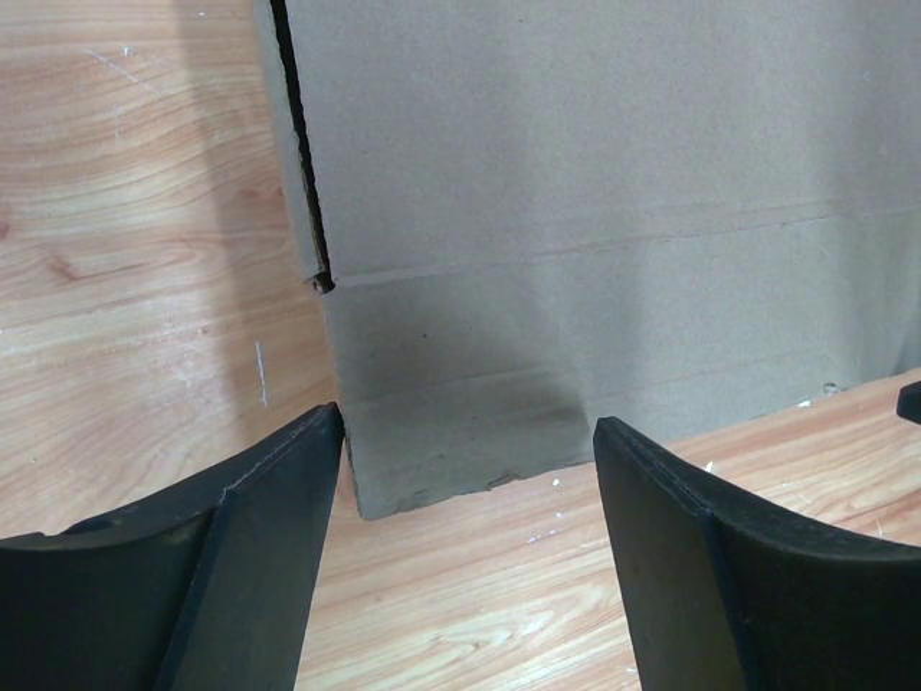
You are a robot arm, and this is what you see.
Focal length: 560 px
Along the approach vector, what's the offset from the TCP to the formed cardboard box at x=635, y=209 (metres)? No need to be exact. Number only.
0.05

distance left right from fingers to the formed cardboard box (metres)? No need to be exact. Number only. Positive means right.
0.05

